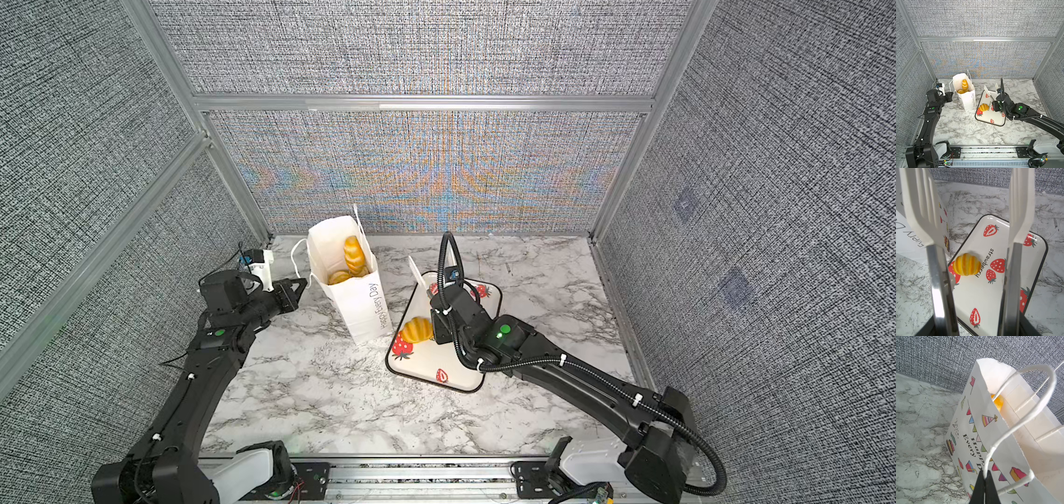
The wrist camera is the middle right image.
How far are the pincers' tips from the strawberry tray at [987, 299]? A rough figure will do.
22 cm
